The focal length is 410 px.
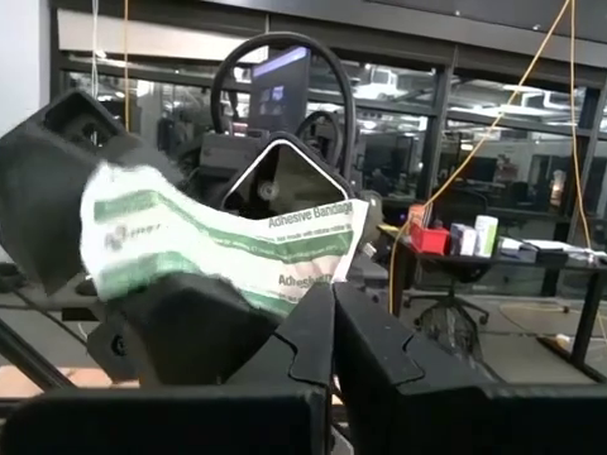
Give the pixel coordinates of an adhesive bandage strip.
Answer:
(226, 247)

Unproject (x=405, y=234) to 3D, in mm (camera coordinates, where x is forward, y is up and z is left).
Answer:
(2356, -40, -585)

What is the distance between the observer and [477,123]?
3542 mm

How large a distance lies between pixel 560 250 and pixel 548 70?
1.87 metres

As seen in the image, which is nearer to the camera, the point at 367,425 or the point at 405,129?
the point at 367,425

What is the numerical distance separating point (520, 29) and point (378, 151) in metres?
1.48

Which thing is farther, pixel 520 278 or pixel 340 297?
pixel 520 278

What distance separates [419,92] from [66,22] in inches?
110.35

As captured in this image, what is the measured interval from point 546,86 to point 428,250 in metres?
2.41

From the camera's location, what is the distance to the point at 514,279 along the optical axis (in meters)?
3.75

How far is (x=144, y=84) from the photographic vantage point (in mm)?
3191

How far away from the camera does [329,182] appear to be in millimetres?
180

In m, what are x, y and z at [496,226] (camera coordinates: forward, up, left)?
(2.176, 0.003, -1.024)

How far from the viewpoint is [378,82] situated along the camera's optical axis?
11.278 feet

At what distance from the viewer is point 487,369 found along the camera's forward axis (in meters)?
2.59

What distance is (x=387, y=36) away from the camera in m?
3.23

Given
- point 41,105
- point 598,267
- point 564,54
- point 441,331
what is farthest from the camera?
point 564,54

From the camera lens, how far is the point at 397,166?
3.57 metres
